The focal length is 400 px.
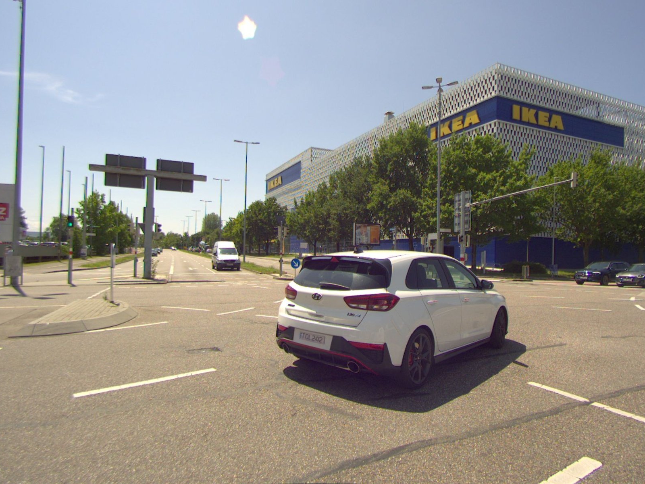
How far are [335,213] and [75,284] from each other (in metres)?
51.3

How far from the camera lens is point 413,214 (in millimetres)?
47585

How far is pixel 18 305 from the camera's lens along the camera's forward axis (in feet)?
31.3

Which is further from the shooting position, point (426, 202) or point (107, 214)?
point (107, 214)

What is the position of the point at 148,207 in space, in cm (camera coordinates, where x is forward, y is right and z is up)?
(2263, -995, 191)

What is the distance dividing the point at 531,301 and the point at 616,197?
135 ft

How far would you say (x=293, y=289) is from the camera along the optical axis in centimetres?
387

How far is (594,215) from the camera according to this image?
42.2m

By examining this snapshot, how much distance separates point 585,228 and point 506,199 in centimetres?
1207

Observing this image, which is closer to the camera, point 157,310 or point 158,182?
point 157,310

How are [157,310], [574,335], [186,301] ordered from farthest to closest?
[186,301] > [157,310] > [574,335]

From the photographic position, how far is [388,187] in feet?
187

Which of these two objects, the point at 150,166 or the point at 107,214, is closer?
the point at 150,166

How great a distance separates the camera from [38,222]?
2071 inches

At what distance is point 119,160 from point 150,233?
437 centimetres

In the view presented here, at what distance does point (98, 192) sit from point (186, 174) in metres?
51.3

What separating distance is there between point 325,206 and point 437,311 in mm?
68095

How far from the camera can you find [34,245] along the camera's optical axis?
49082 mm

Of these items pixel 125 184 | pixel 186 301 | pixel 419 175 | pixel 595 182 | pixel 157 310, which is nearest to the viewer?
pixel 157 310

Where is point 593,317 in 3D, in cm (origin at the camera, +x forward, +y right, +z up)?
(927, 633, -169)

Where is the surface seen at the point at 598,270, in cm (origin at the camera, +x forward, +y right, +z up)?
(2663, 1846, -183)

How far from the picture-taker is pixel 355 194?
63335 millimetres

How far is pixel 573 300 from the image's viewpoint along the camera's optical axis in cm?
1233
